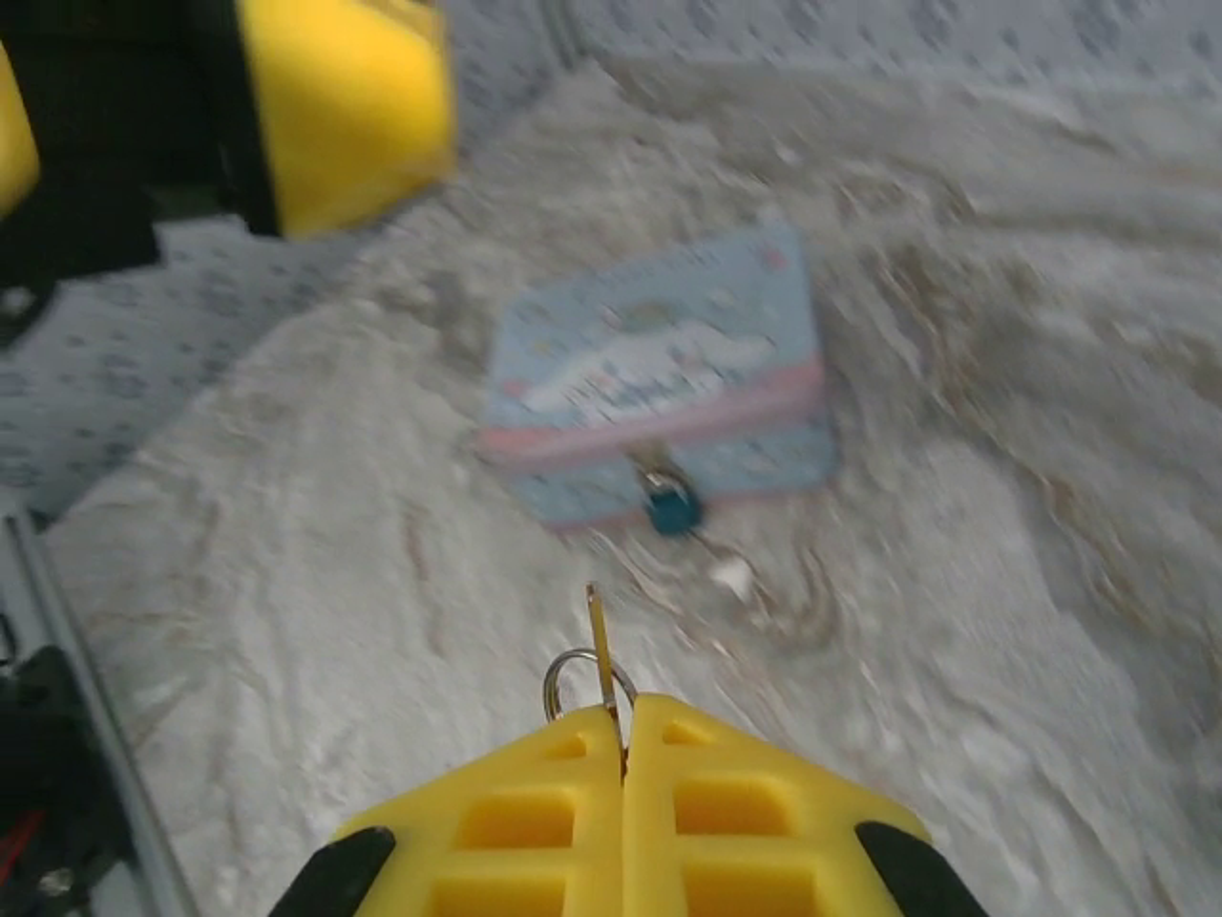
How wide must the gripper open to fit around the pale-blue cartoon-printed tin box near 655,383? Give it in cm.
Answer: Somewhere near 17.0 centimetres.
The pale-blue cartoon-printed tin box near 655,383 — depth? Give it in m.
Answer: Approximately 0.358 metres.
